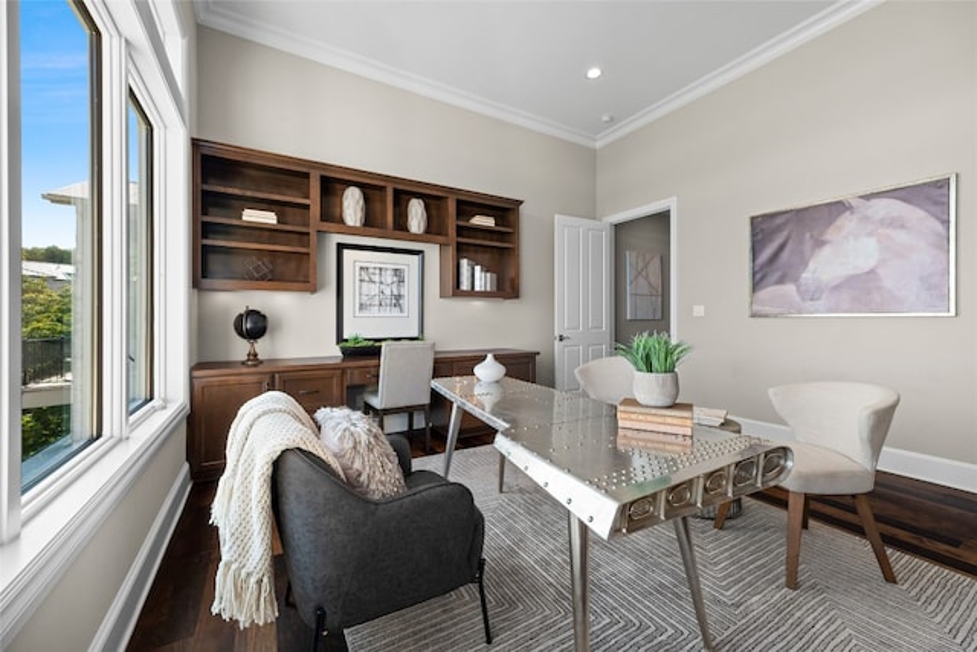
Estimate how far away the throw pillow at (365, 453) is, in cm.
132.2
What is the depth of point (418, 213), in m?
3.850
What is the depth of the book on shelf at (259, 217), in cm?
316.8
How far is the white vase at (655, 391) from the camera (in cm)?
141.7
